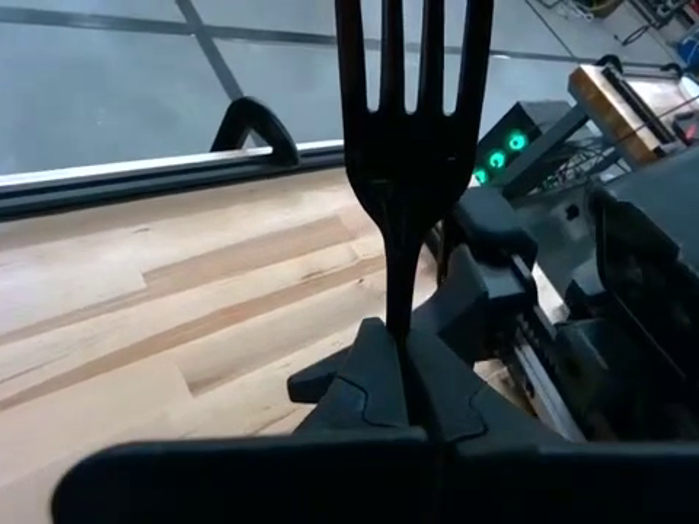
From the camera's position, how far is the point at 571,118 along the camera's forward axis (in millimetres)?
1533

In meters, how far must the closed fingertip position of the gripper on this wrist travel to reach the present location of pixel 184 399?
0.30

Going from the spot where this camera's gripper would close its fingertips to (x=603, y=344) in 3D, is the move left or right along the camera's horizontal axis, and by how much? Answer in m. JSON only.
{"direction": "right", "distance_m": 0.073}

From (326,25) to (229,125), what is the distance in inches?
91.98

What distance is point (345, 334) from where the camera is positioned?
0.47 meters

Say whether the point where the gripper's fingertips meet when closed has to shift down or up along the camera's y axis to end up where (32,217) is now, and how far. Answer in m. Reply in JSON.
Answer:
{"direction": "up", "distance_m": 0.056}

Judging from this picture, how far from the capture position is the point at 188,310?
1.329 feet

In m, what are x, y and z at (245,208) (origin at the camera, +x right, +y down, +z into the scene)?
(-0.107, -0.055, 0.491)

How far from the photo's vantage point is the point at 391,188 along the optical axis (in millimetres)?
100

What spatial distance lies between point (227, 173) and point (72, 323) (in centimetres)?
20.3

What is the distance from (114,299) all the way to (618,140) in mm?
1525

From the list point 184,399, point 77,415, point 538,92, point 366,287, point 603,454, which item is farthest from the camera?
point 538,92

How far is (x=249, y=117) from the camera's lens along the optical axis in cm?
52.2

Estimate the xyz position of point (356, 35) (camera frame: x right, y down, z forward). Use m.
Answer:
(0.001, -0.045, 0.093)

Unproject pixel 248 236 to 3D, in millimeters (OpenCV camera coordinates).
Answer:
(-100, -25, 474)

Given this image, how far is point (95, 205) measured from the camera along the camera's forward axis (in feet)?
1.35

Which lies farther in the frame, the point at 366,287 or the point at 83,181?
the point at 366,287

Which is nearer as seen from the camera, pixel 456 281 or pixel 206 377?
pixel 456 281

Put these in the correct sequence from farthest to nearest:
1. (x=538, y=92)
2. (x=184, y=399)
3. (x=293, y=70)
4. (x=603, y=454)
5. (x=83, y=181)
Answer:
(x=538, y=92) > (x=293, y=70) > (x=83, y=181) > (x=184, y=399) > (x=603, y=454)

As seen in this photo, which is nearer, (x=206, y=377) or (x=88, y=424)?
(x=88, y=424)

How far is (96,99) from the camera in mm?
1582

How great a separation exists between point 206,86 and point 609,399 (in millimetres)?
1974

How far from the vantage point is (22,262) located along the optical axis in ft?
1.19

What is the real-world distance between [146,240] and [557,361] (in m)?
0.36

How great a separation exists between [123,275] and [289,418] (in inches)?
7.15

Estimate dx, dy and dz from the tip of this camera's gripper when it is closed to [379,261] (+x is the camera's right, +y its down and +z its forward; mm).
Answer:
(21, -21, 436)

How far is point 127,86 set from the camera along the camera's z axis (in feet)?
5.49
